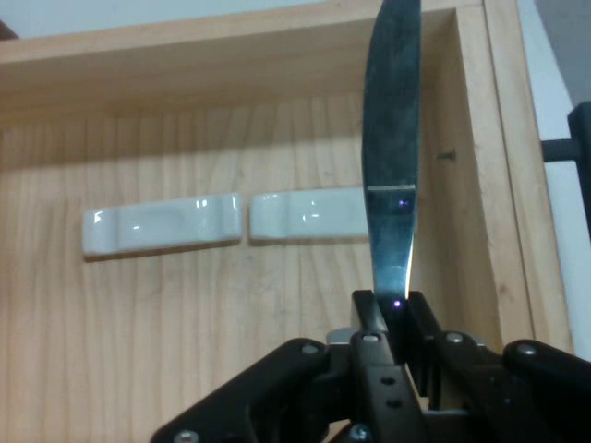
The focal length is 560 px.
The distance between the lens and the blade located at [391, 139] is 174 millimeters.
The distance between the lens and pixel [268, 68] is 372 millimeters.
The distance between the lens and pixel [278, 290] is 379 millimeters.
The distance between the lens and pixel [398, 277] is 179 millimeters.
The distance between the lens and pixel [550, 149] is 344 millimeters.
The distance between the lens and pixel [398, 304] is 178 millimeters.
